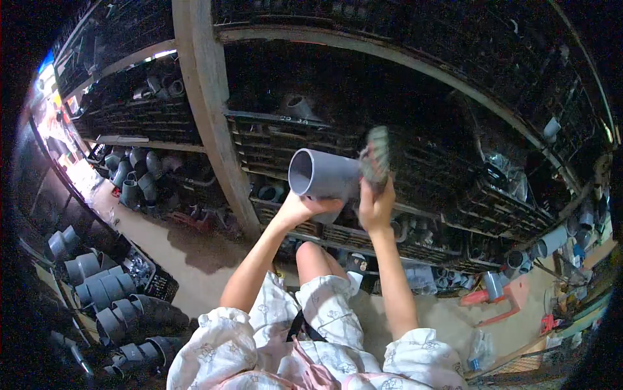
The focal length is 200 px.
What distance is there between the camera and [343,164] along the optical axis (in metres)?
0.296

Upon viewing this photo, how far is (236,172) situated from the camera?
22.07 inches

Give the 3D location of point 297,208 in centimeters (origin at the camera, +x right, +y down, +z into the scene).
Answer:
(-3.7, 2.1, 30.7)

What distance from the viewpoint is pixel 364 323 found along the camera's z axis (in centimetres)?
100.9

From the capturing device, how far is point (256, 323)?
406mm

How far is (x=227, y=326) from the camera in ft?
0.686

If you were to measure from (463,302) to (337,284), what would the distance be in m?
1.095

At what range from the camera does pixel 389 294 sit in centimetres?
32.0

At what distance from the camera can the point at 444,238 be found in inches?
29.82

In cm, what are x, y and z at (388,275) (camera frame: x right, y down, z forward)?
(12.1, 14.4, 32.4)

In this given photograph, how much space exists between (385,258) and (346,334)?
241 mm

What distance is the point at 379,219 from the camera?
311 mm

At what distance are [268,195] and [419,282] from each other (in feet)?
2.687

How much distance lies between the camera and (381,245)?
0.328m

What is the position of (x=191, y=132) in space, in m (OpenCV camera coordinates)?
(-0.384, -0.186, 0.479)
